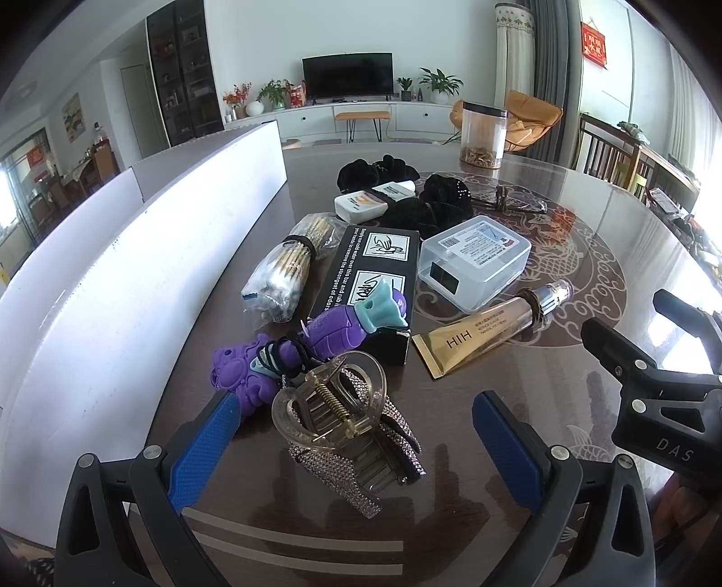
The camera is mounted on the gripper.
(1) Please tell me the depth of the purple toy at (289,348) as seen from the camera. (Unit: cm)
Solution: Somewhere near 13.1 centimeters.
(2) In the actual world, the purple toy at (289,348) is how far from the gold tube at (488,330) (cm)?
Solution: They're about 11.7 centimeters apart.
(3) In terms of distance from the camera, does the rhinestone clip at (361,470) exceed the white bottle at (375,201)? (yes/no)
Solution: No.
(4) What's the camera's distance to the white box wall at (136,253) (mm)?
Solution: 130 millimeters from the camera.
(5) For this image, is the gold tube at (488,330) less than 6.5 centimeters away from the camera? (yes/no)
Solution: No.
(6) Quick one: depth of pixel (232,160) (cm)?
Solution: Its depth is about 23.0 centimeters.
